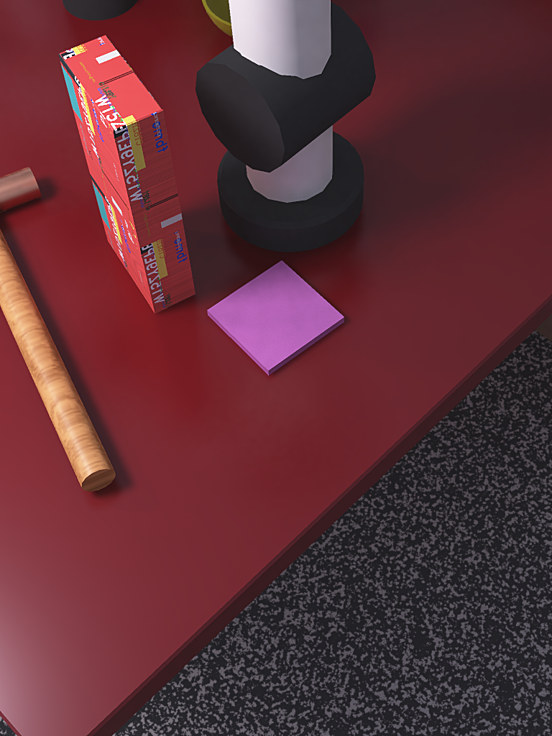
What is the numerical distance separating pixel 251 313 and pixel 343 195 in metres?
0.121

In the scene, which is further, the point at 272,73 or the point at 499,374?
the point at 499,374

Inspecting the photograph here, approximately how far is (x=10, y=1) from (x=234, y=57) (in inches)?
16.41

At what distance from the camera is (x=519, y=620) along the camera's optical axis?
1415mm

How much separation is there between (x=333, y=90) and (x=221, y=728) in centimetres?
87.0

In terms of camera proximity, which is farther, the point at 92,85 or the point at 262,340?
the point at 262,340

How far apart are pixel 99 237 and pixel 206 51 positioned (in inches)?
9.38

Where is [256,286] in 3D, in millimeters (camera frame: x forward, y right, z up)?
(852, -15, 63)

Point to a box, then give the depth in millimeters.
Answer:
(130, 170), 723 millimeters

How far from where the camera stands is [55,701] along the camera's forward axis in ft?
2.239

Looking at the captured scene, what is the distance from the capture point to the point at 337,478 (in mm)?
761

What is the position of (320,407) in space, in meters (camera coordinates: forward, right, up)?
(0.794, 0.033, -0.029)

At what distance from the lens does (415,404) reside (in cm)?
79.2

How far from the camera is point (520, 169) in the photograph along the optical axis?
3.007 feet

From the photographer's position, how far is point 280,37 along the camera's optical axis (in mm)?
730

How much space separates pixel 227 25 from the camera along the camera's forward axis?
982mm

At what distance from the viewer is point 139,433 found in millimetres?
789

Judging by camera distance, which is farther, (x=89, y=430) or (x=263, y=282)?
(x=263, y=282)
